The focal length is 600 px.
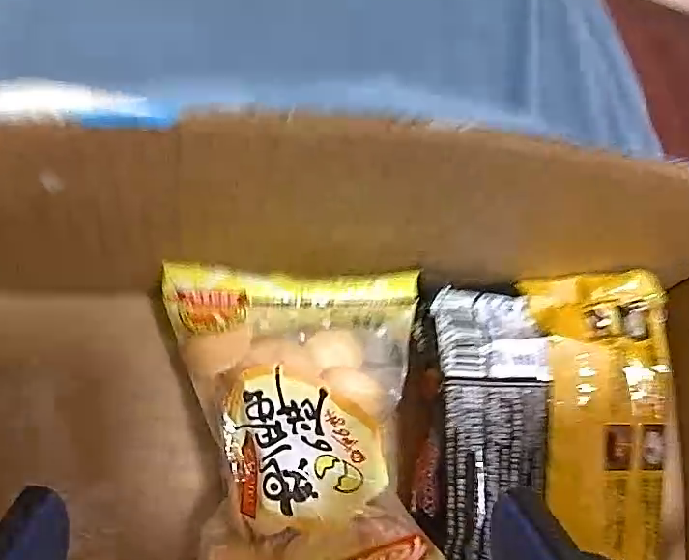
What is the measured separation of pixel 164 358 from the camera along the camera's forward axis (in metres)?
0.232

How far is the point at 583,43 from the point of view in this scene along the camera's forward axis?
0.945 metres

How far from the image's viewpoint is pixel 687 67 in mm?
1580

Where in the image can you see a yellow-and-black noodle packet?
[549,445]

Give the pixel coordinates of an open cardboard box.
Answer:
(37, 230)

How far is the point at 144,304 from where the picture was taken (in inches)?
9.31

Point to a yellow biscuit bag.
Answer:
(305,450)

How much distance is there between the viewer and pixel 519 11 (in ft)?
3.284
